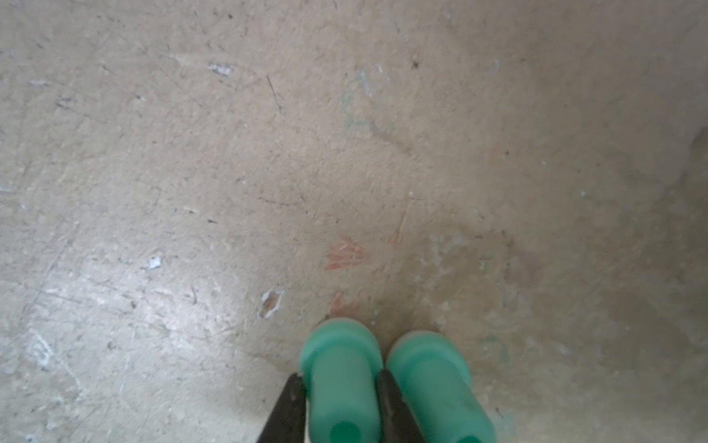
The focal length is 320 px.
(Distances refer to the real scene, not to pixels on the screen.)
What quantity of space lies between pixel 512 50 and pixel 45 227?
156 mm

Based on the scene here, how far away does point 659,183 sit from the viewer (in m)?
0.119

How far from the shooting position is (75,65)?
0.286 ft

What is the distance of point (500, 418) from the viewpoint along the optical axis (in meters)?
0.123

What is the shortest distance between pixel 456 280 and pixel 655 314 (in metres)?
0.079

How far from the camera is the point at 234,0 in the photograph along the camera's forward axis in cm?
9.1

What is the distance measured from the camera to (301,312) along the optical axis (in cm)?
10.7

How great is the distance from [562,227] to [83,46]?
162 millimetres

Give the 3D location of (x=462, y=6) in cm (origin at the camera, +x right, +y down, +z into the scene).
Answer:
(3.4, -6.4, 10.0)

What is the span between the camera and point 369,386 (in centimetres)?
8.7

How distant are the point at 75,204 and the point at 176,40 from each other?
56mm

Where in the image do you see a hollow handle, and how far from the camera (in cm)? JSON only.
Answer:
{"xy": [340, 411], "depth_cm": 7.8}

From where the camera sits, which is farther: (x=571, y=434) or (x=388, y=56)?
(x=571, y=434)

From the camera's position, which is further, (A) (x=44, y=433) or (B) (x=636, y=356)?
(B) (x=636, y=356)

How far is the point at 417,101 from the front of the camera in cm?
10.3

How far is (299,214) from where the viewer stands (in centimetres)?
10.2

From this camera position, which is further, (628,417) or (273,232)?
(628,417)

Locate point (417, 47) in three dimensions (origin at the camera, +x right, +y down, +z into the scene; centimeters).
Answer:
(2.0, -5.2, 10.0)
